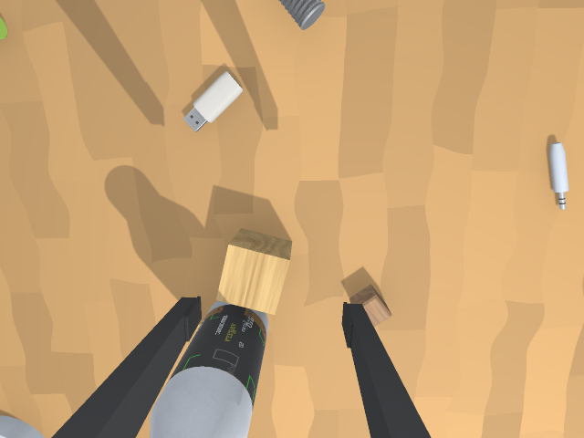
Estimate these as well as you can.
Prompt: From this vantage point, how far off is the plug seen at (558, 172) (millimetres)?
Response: Approx. 214 millimetres

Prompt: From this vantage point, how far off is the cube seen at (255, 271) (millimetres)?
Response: Approx. 204 millimetres

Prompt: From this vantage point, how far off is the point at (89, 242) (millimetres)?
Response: Approx. 248 millimetres

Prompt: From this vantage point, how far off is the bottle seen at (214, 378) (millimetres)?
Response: Approx. 165 millimetres

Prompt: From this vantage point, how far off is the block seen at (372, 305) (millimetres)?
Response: Approx. 228 millimetres

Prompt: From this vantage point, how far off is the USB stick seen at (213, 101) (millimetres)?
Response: Approx. 211 millimetres

